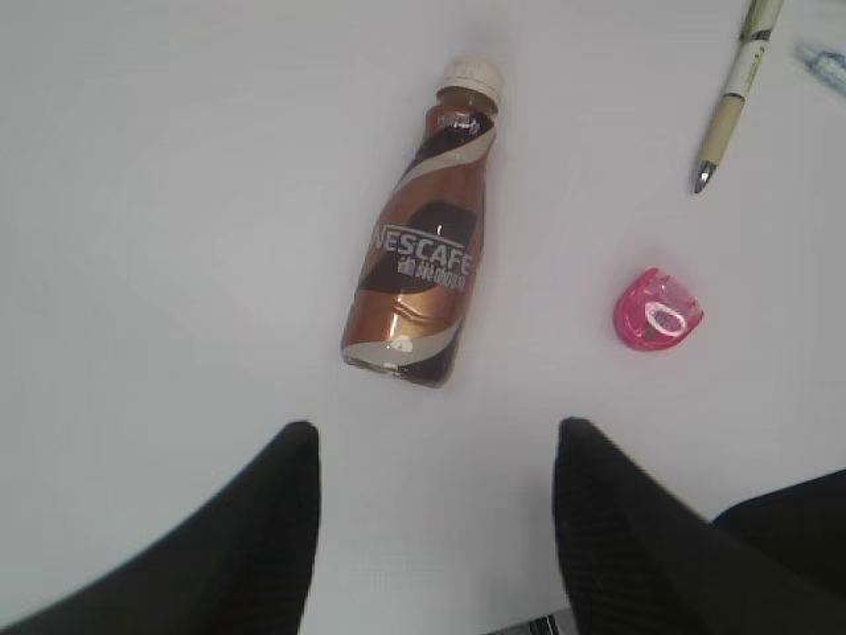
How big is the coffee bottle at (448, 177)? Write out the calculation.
Actual span ≈ 16.0 cm
Endpoints: (391, 374), (482, 61)
Span in the image = √((482 − 391)² + (374 − 61)²) = 326 px
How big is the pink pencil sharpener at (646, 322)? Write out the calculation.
Actual span ≈ 4.2 cm
Endpoints: (625, 344), (683, 286)
Span in the image = √((683 − 625)² + (344 − 286)²) = 82 px
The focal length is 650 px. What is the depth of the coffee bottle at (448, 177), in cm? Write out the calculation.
Depth = focal length × actual span ÷ span in the image = 650 × 16.0 ÷ 326 = 31.9 cm
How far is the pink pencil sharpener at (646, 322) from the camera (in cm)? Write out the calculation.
Depth = focal length × actual span ÷ span in the image = 650 × 4.2 ÷ 82 = 33.3 cm
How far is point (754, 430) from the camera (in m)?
0.339
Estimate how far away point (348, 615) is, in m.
0.344
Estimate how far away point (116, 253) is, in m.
0.371
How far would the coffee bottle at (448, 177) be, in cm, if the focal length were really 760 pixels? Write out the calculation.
Depth = focal length × actual span ÷ span in the image = 760 × 16.0 ÷ 326 = 37.3 cm
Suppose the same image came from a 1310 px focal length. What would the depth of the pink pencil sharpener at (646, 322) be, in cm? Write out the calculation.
Depth = focal length × actual span ÷ span in the image = 1310 × 4.2 ÷ 82 = 67.1 cm
